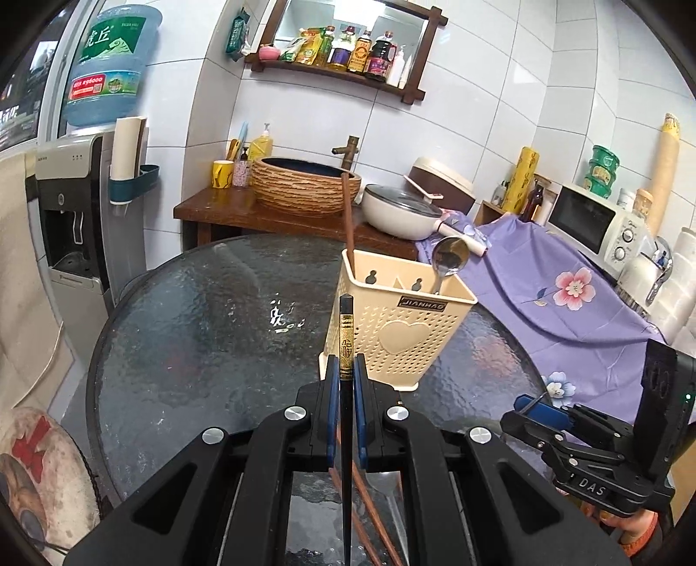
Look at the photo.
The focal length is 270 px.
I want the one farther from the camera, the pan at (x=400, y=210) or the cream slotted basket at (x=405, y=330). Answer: The pan
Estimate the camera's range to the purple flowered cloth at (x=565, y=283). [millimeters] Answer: About 682 millimeters
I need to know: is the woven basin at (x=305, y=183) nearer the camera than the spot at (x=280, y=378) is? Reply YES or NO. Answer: NO
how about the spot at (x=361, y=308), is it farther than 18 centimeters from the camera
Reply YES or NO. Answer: YES
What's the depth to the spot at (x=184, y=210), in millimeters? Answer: About 674 millimeters
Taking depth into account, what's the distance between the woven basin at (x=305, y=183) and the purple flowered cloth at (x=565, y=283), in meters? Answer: About 0.90 meters
